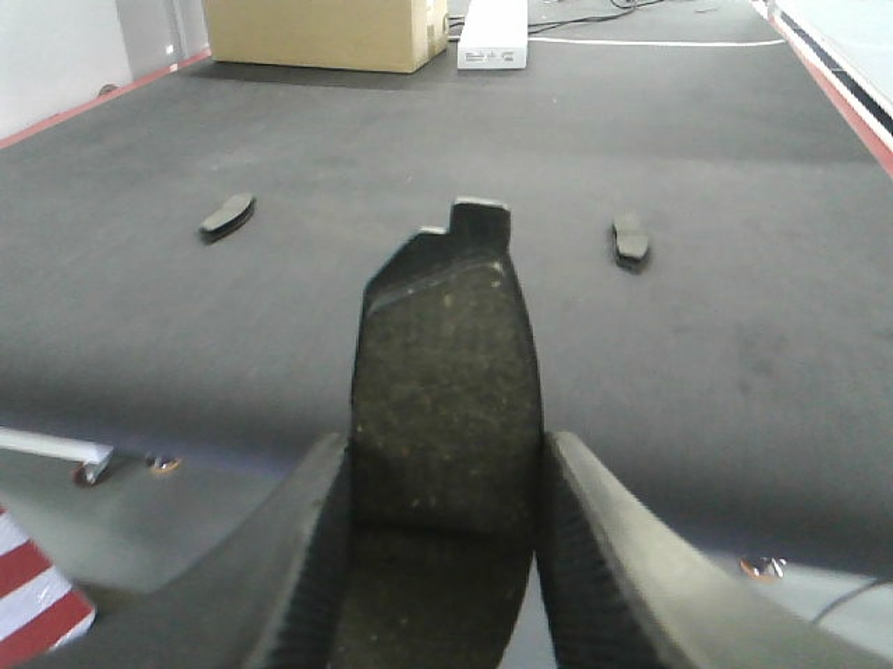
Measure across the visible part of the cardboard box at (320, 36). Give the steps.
True size ≈ 50.3 cm
Opposite edges: (209, 36), (447, 36)
Apparent size = 447 - 209 = 238 px
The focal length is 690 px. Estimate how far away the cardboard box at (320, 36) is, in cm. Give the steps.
Depth = focal length · true size / apparent size = 690 · 50.3 / 238 = 145.8 cm
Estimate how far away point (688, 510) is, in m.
0.476
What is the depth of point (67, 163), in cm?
99.8
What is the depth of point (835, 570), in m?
0.465
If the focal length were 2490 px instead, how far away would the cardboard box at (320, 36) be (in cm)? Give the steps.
Depth = focal length · true size / apparent size = 2490 · 50.3 / 238 = 526.2 cm
